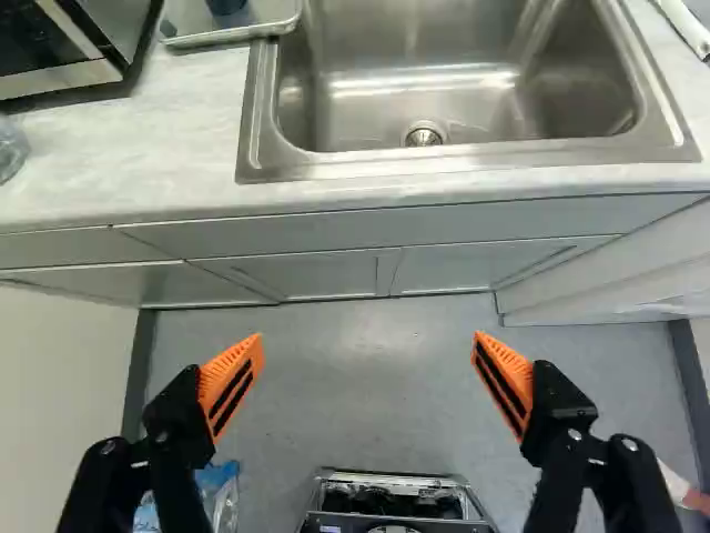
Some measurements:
- point column 98, row 290 vs point column 95, row 71 nearer: point column 95, row 71
- point column 107, row 491 distance from lens (mm): 85
- camera distance difference point column 467, row 475 vs the drain seen at column 424, row 136 (mm): 380
- true distance point column 467, row 475 to the drain seen at column 424, row 136 (mm): 1153
- point column 357, row 408 observed depth (mm): 1045
- camera-to-point column 430, row 318 distance (mm): 1127
- range to point column 212, row 355 (mm): 1098
- estimated 3D distance, point column 212, row 355 to point column 98, row 290 (mm): 468
